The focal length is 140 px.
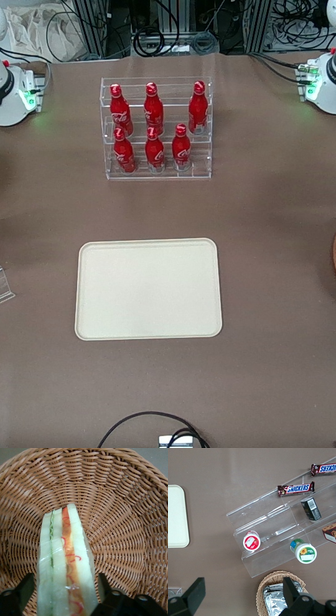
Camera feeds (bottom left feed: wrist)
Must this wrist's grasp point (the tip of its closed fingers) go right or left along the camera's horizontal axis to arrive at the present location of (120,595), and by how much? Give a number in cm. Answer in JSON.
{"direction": "right", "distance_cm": 5.0}

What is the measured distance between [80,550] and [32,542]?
103mm

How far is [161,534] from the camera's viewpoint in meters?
0.194

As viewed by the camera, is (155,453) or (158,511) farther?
(155,453)

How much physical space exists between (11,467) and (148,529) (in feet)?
0.671

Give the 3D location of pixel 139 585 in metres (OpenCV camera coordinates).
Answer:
(0.086, 0.083, 0.214)

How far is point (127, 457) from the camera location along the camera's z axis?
0.167 meters

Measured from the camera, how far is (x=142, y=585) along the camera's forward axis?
211 millimetres

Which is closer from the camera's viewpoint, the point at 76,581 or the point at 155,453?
the point at 76,581

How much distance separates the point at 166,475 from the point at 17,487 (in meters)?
0.234

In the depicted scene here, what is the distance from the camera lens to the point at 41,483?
0.637 ft

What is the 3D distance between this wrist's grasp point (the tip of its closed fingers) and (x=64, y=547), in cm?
4.7

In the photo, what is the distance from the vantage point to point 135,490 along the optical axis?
7.67 inches

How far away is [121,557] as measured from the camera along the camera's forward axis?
0.209m

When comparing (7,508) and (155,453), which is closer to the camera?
(7,508)

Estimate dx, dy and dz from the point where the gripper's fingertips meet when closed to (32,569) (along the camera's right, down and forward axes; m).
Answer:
(-0.057, 0.003, 0.039)

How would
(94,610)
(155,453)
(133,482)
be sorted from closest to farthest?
(94,610), (133,482), (155,453)

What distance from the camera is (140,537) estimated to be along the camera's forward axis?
210mm

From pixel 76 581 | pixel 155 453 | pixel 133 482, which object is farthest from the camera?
pixel 155 453

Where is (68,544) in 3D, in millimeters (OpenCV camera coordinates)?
(-16, 13, 138)

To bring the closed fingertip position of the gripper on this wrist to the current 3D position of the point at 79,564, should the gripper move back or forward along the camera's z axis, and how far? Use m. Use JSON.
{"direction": "back", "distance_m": 0.037}

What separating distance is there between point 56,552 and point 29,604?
4.93 inches

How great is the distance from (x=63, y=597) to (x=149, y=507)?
0.163 metres

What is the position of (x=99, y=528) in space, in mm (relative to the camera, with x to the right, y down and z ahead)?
(23, -5, 208)

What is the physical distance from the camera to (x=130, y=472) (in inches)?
7.03

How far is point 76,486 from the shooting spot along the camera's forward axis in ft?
0.676

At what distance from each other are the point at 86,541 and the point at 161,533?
0.112 meters
